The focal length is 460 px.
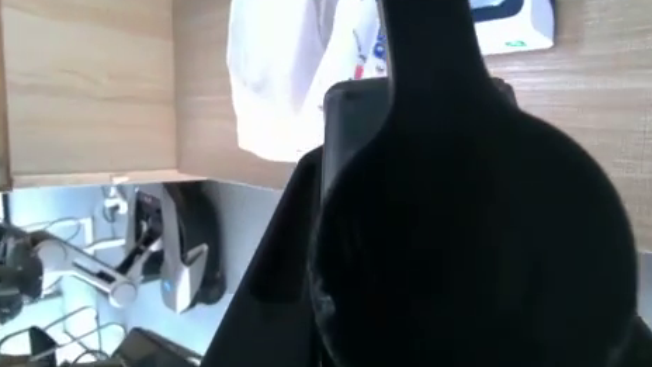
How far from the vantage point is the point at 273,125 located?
1.733ft

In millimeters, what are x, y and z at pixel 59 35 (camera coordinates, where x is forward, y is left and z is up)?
(698, 384, 214)

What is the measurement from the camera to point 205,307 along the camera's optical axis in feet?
6.280

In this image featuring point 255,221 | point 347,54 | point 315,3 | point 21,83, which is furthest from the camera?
point 255,221

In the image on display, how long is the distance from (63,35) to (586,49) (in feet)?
2.277

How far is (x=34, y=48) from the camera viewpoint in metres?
0.679

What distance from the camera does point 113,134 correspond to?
76.7 cm

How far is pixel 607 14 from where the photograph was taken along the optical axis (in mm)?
329

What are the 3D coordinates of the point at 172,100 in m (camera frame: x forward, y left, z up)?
(0.818, 0.263, 0.143)

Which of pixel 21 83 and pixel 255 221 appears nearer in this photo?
pixel 21 83

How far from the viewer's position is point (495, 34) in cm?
34.8

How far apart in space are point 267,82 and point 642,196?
393 mm

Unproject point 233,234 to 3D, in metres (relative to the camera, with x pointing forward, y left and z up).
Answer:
(1.913, 0.369, -0.205)

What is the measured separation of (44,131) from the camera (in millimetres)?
702

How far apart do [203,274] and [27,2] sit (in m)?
1.401

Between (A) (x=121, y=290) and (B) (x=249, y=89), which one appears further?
(A) (x=121, y=290)

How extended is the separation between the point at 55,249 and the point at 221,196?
604mm

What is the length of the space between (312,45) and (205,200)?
145.1 centimetres

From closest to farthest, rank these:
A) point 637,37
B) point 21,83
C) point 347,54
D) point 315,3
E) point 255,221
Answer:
point 637,37, point 347,54, point 315,3, point 21,83, point 255,221

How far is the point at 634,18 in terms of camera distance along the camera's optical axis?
31.7cm

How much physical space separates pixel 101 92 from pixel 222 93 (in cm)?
20.1

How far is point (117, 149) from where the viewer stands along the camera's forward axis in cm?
77.4

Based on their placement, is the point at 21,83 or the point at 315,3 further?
the point at 21,83
